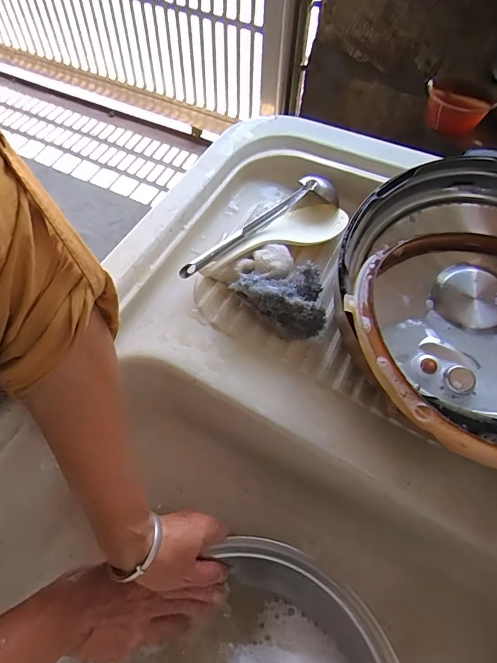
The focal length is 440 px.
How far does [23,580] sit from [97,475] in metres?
0.171

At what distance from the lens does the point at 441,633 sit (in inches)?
15.97

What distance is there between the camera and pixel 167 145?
1.813m

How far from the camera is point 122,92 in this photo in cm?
182.1

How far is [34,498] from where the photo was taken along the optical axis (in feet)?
1.263

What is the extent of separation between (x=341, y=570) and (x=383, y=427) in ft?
0.525

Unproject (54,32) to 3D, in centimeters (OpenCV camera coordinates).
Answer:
(-75.9, -116.9, 172.4)

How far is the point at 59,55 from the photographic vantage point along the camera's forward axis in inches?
70.81

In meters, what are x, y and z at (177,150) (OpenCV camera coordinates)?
(-0.290, -0.735, 1.796)

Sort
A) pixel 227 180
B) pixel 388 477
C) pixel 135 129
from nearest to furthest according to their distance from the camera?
pixel 388 477 < pixel 227 180 < pixel 135 129

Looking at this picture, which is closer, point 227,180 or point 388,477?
point 388,477

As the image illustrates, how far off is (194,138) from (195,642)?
173.4 centimetres

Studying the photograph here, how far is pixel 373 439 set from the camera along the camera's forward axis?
0.400 metres

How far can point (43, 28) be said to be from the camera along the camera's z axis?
170.4cm

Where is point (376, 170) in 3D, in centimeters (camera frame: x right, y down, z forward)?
(15.0, -18.8, 51.9)

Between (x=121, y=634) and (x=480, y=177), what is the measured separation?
0.529 meters

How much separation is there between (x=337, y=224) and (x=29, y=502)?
0.405 meters

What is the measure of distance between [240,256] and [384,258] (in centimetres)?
13.7

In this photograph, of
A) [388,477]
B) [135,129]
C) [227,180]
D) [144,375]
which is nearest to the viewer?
[388,477]

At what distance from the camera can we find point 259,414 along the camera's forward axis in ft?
1.301

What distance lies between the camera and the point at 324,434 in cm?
39.1

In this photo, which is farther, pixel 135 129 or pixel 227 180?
pixel 135 129

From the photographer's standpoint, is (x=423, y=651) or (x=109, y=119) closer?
(x=423, y=651)
